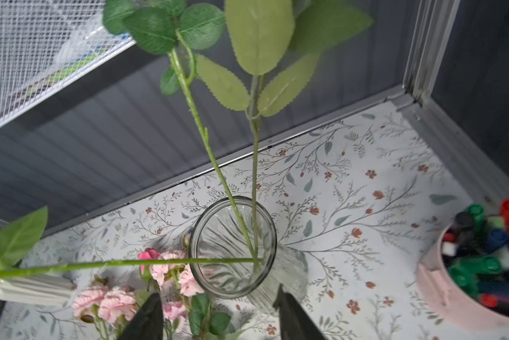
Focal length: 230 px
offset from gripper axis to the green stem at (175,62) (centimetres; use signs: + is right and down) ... (-4, -8)
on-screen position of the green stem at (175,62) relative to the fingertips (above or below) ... above
